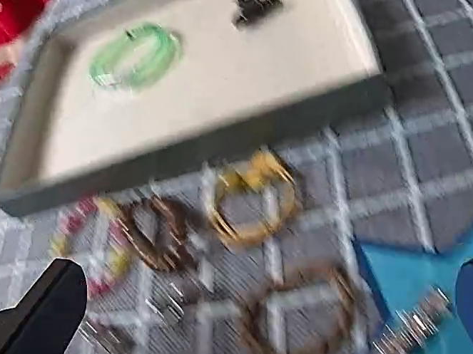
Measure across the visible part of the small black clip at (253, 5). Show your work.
Real size: about 3.9 cm
Opposite edges: (236, 5), (283, 6)
Size in pixels = sqrt((283 - 236)^2 + (6 - 5)^2) = 47 px
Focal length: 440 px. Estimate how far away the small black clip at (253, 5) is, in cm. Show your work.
Depth = focal length * real size / size in pixels = 440 * 3.9 / 47 = 36.5 cm
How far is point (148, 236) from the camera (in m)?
0.257
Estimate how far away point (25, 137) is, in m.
0.341
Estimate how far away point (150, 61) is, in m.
0.358
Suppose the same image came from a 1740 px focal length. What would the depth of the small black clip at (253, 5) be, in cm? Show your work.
Depth = focal length * real size / size in pixels = 1740 * 3.9 / 47 = 144.4 cm
